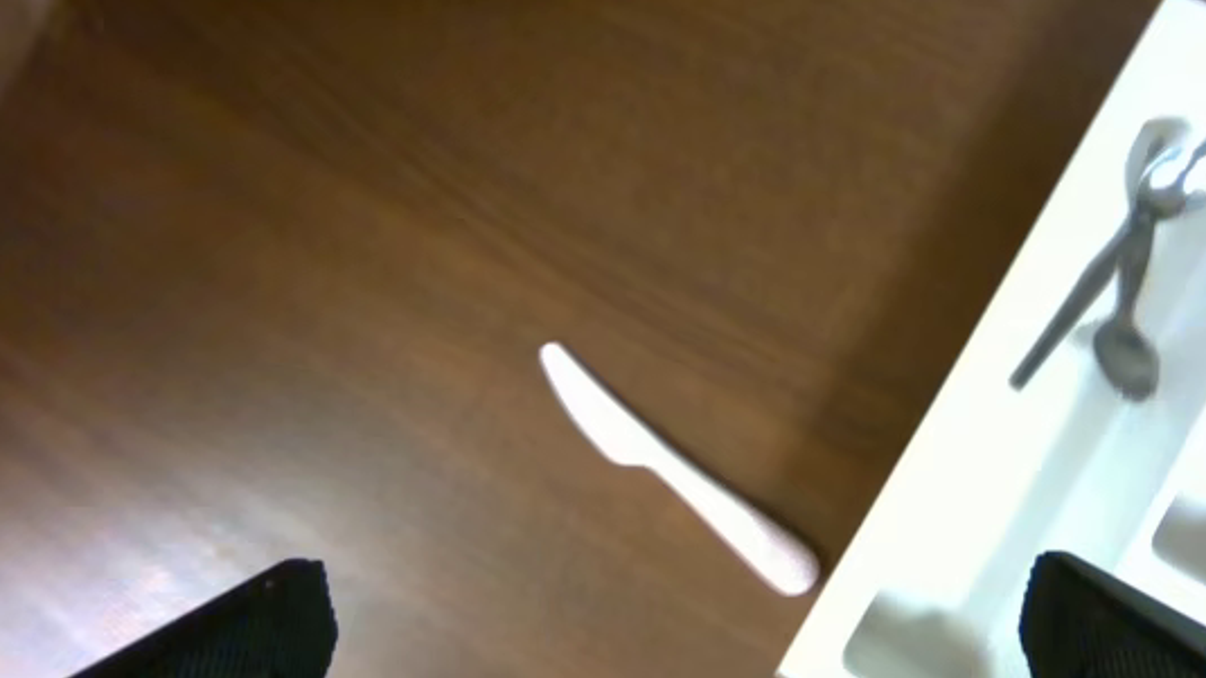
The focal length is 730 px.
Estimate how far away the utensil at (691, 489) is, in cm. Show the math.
True span ~ 17.0 cm
Edge pixels: (544, 369), (809, 586)
Apparent span = sqrt((809 - 544)**2 + (586 - 369)**2) = 343 px
Distance from the camera = focal length * true span / apparent span = 730 * 17.0 / 343 = 36.2 cm
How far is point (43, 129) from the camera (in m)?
0.46
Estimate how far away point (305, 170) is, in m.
0.42
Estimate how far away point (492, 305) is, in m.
0.39
